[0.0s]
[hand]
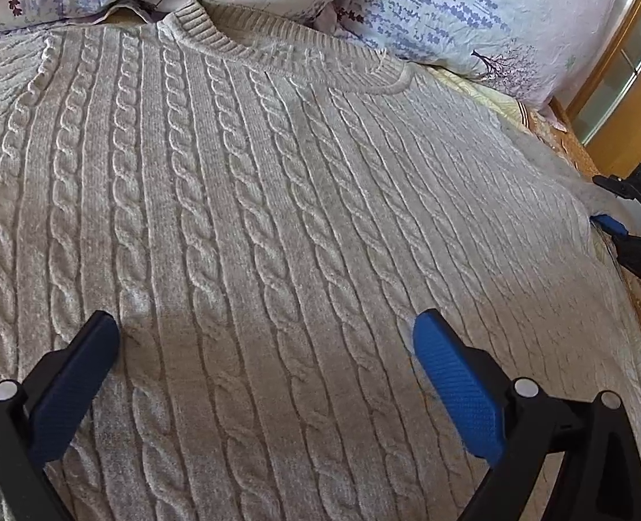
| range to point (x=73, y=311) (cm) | 10 |
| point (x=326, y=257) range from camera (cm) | 15 |
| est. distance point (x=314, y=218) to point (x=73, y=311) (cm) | 11 |
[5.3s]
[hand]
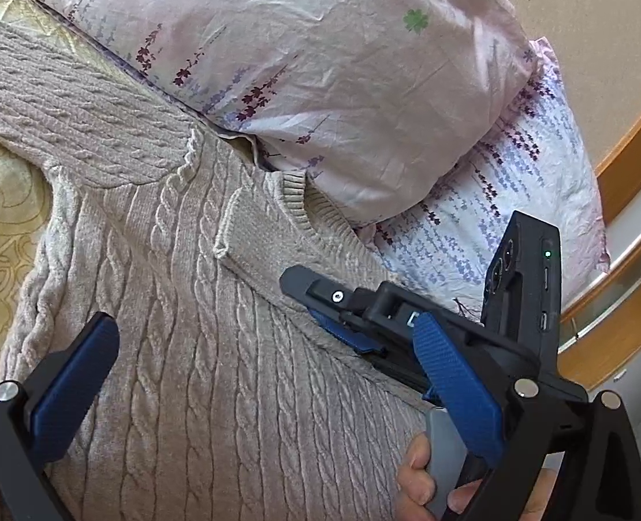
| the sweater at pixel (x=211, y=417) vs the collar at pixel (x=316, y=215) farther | collar |
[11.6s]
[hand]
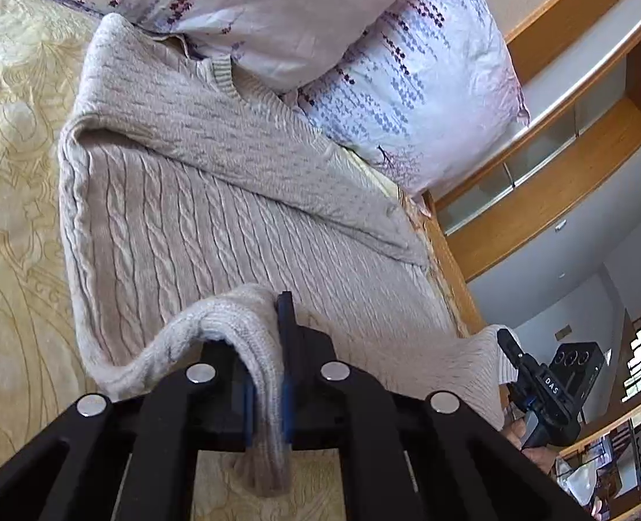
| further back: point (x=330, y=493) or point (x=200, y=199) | point (x=200, y=199) |
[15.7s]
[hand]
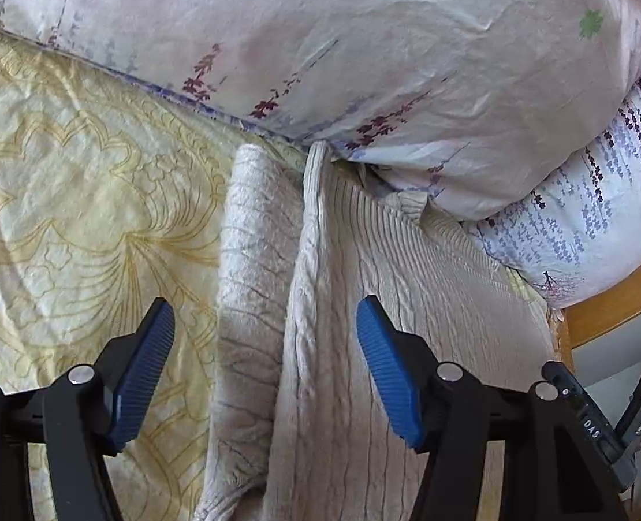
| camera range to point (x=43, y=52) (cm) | 12 |
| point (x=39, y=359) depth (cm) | 9 |
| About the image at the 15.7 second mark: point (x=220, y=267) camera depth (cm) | 15 |
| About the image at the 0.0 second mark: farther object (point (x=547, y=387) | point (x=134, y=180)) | point (x=547, y=387) |
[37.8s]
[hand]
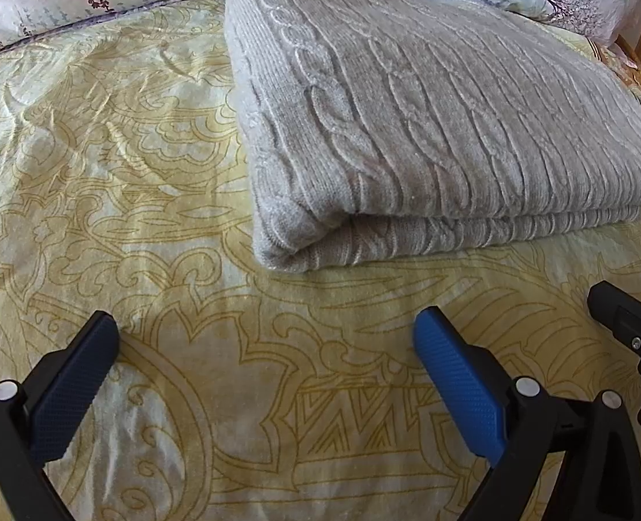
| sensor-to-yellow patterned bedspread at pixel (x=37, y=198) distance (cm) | 12 |
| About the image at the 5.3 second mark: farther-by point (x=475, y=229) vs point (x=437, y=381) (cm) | 35 |
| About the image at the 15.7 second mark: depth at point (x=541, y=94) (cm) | 17 |
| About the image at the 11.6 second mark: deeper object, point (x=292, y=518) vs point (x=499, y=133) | point (x=499, y=133) |
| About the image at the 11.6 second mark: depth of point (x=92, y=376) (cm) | 12 |
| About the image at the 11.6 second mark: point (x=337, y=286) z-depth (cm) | 32 |
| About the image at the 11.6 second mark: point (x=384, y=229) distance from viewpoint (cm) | 45 |
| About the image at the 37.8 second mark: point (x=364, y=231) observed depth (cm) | 12 |
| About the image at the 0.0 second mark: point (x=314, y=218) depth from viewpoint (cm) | 17 |
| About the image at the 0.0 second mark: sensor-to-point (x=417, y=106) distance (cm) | 28 |
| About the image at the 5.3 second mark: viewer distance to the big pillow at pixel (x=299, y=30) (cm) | 23 |
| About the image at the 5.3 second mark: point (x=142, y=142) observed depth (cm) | 20 |
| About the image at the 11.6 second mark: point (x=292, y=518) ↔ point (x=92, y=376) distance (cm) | 13 |
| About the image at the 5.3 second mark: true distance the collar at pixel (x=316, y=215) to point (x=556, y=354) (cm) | 28 |
